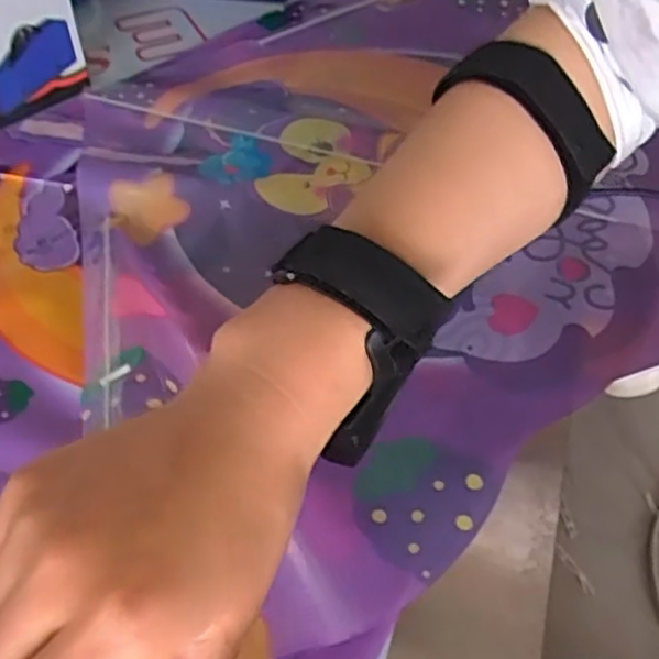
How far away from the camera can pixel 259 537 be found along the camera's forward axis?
0.710 feet

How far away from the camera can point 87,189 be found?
523mm

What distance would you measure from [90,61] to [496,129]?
0.505 metres

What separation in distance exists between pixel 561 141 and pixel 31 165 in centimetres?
42.0

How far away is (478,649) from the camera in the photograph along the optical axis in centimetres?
57.3

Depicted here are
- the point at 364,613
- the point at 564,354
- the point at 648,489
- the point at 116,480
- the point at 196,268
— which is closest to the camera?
the point at 116,480

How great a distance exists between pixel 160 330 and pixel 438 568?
197 millimetres

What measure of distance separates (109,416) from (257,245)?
0.179 meters

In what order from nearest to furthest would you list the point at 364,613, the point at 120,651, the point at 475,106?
the point at 120,651 < the point at 475,106 < the point at 364,613

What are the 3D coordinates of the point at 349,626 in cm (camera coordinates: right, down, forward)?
(0.8, 12.5, 31.6)

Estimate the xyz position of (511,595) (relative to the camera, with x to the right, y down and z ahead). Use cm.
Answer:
(14.2, 20.8, 58.7)

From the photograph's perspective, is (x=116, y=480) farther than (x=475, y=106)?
No

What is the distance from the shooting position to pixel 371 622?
321mm

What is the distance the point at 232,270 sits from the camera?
479 mm

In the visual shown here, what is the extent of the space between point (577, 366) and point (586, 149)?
16.9 cm

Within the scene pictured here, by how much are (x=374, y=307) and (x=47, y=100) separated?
0.468 metres

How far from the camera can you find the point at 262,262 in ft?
1.589

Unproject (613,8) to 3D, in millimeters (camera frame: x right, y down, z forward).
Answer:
(105, -120, 266)

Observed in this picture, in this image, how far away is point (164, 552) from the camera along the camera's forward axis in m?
0.195

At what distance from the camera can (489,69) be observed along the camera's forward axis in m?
0.287

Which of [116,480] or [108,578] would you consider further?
[116,480]

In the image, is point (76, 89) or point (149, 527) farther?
point (76, 89)

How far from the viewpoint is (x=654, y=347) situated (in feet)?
1.408
